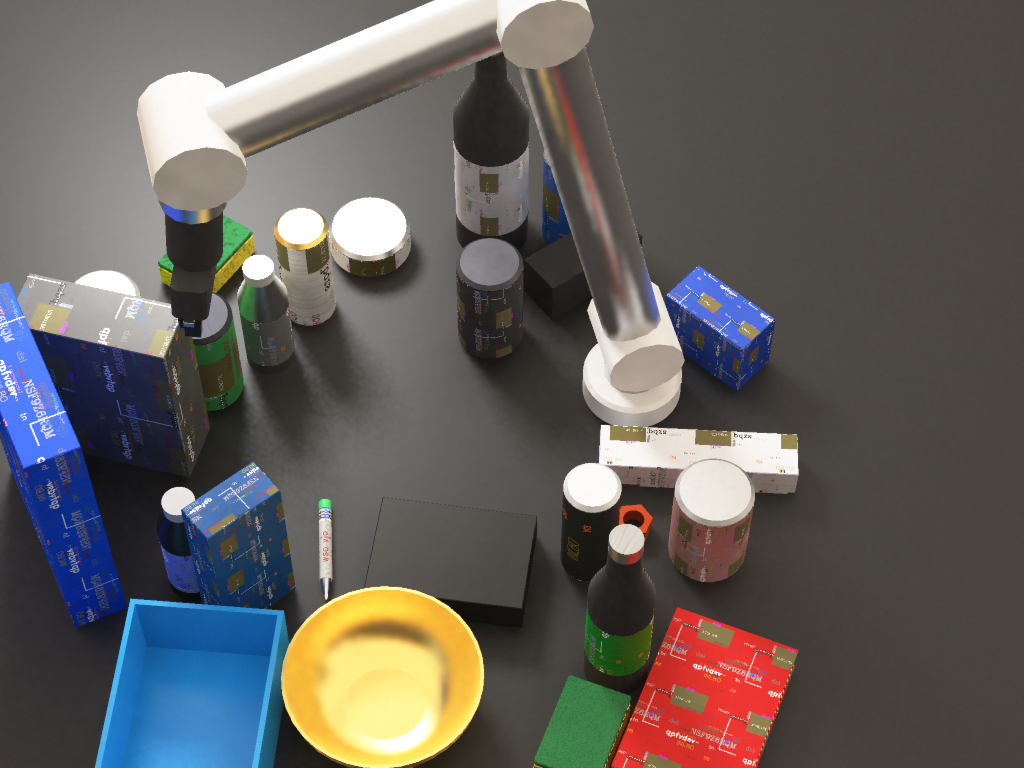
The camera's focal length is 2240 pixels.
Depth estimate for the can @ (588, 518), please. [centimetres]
203cm
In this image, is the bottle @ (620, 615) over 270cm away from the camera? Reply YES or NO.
NO
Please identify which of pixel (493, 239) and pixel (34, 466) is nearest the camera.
pixel (34, 466)
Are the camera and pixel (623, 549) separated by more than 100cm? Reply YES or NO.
YES
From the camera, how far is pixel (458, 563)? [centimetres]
210cm
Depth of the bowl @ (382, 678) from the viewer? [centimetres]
207cm
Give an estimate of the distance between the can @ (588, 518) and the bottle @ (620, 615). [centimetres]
12cm
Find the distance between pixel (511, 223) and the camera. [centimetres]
231cm
